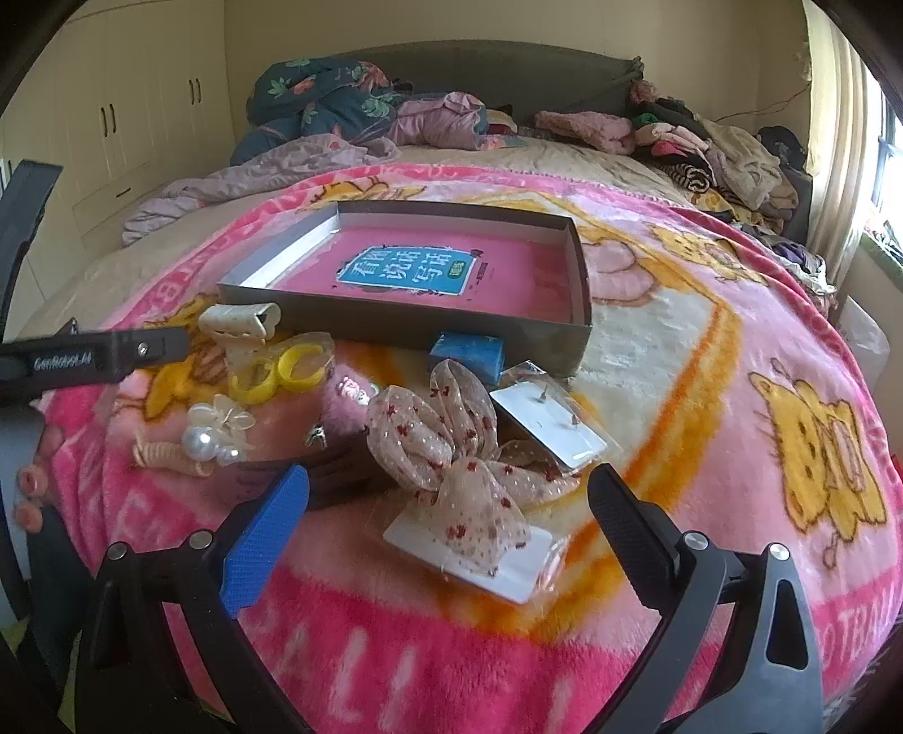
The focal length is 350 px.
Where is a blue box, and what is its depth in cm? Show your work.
Location: (466, 350)
Opposite edges: (436, 342), (503, 367)
Size in pixels = sqrt((503 - 436)^2 + (367 - 342)^2) = 72 px
Physical size: about 4.3 cm
Depth = focal length * physical size / size in pixels = 350 * 4.3 / 72 = 20.9 cm
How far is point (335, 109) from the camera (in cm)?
95.7
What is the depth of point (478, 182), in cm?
58.4
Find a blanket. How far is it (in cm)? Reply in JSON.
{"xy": [706, 350], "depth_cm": 23.5}
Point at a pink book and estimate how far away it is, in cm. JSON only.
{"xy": [412, 271], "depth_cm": 31.7}
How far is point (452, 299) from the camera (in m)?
0.285
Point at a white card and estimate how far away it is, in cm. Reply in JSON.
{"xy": [517, 572], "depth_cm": 12.5}
